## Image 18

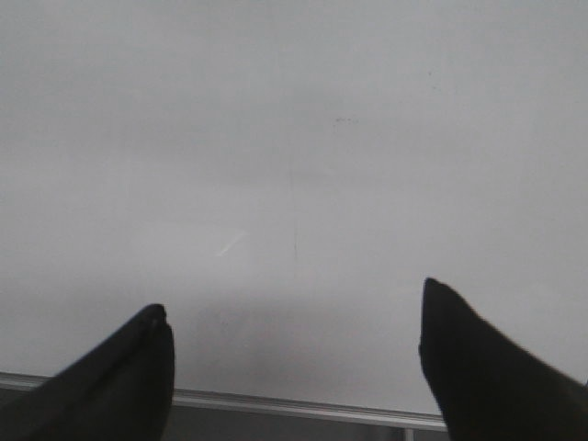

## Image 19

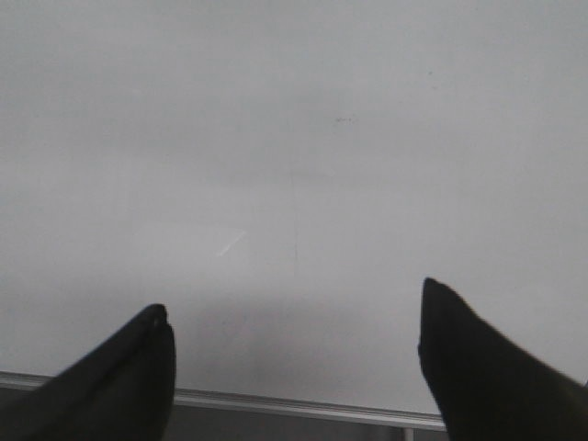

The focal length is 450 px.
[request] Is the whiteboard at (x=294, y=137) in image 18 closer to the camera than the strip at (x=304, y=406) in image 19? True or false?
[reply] True
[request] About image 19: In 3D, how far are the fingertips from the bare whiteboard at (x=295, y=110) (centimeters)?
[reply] About 17.5 centimetres
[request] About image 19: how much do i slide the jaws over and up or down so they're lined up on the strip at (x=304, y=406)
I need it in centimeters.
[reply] Right by 0.7 centimetres / down by 22.2 centimetres
